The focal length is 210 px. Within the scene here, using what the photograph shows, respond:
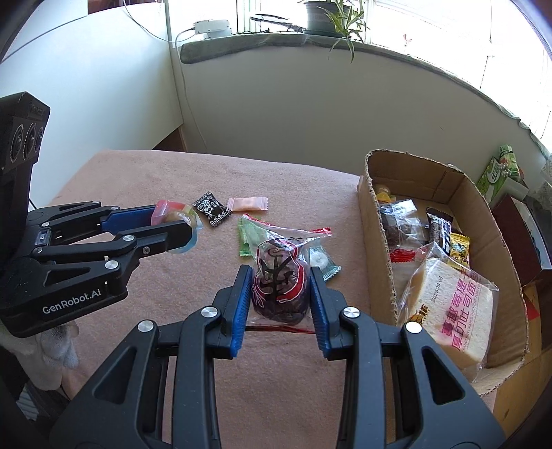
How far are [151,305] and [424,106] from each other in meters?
0.747

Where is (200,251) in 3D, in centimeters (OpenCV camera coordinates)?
(-7.9, 3.5, 20.9)

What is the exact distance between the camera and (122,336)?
0.455ft

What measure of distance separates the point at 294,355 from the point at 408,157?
9.68 inches

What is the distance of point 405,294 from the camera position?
14.5cm

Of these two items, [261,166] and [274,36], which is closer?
[261,166]

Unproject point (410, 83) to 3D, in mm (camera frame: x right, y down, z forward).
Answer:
(373, -376, 420)

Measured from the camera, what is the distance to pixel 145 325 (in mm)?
63

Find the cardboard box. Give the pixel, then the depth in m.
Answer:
[376,222], 0.157 m

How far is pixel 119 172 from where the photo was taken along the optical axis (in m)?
0.309

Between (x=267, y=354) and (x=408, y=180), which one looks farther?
(x=408, y=180)

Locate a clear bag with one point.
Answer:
(279, 283)

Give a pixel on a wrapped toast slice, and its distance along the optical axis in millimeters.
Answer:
(448, 307), 116 millimeters

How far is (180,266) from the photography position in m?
0.197

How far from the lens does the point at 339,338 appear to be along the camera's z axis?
6.7cm

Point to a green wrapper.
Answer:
[249, 238]

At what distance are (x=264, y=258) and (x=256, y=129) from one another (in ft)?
2.148

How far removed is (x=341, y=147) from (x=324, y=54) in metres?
0.307

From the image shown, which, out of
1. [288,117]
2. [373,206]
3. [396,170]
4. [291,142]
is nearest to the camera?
[373,206]

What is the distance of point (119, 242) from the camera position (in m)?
0.091

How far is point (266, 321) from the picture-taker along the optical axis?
98 millimetres
